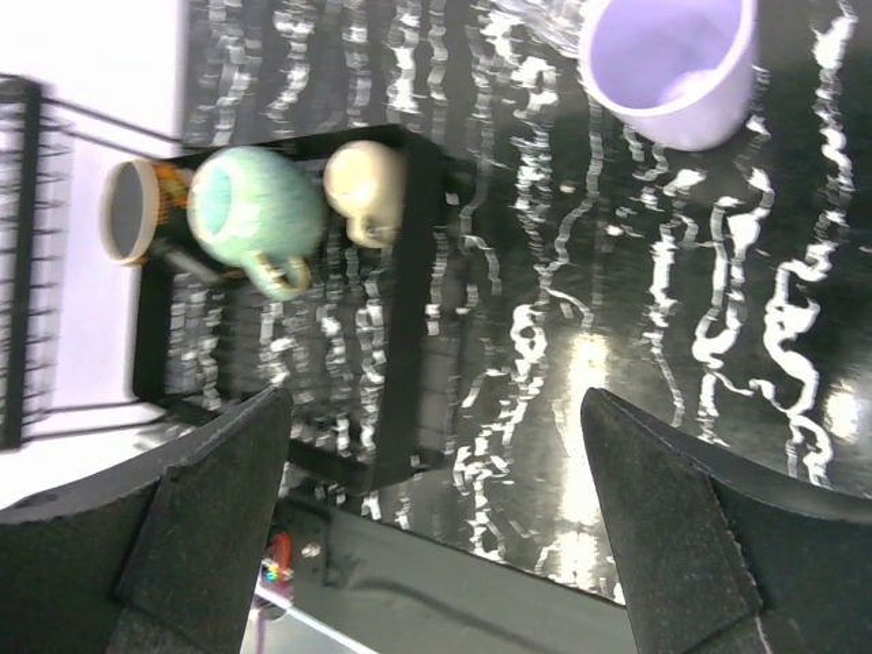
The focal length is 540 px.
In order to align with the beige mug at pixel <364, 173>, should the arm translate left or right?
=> Left, no doubt.
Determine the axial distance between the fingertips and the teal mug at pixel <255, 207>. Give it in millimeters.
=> 283 mm or so.
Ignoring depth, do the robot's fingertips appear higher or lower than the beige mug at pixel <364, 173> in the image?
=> The robot's fingertips are lower in the image.
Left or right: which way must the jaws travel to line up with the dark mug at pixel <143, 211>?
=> For the dark mug at pixel <143, 211>, it's left.
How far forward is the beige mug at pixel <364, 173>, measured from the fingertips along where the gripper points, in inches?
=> Roughly 10.7 in ahead of the tips.
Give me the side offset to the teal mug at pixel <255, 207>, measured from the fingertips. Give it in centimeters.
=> Looks like 15.1 cm left.
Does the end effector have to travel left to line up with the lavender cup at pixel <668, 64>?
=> no
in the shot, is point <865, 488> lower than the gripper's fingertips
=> Yes.
